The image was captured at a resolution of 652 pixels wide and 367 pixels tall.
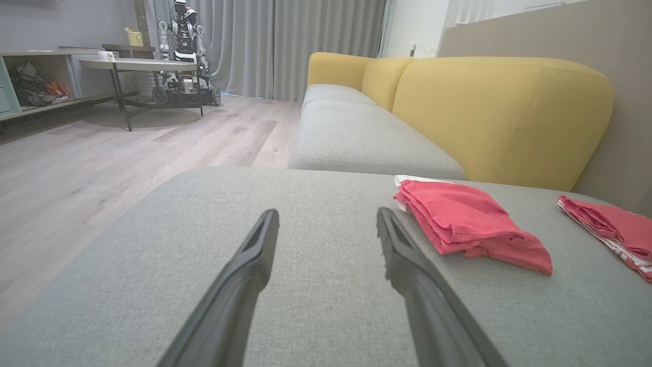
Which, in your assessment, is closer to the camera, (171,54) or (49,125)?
(49,125)

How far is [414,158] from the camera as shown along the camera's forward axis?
0.78 meters

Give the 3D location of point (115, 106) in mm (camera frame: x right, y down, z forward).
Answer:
(-2088, -881, 2393)

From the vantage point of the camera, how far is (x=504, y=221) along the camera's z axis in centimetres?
32.2

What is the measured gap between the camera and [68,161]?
1.29 meters

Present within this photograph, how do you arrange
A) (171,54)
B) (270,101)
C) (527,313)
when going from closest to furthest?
(527,313) < (171,54) < (270,101)

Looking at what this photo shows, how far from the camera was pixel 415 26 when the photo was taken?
2.21 meters

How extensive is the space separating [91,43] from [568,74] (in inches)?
137.54

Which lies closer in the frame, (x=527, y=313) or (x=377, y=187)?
(x=527, y=313)

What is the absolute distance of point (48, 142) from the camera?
1.47 m

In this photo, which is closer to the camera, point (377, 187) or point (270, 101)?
point (377, 187)

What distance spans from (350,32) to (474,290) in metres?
3.94

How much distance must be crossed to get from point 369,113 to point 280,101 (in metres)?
2.67

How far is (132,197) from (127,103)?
1.77 meters

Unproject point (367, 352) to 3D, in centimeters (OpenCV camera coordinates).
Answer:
(3.7, 14.2, 22.0)

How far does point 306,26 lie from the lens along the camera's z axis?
3364 millimetres

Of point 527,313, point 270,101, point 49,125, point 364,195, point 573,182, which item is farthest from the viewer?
point 270,101

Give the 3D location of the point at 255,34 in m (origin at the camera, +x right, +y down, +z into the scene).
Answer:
(-0.964, -2.214, 3.379)

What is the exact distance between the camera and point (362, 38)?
3.46 meters

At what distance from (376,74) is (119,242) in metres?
2.32

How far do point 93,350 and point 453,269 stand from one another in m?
0.37

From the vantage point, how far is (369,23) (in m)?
3.37

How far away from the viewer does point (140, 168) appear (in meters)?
1.29
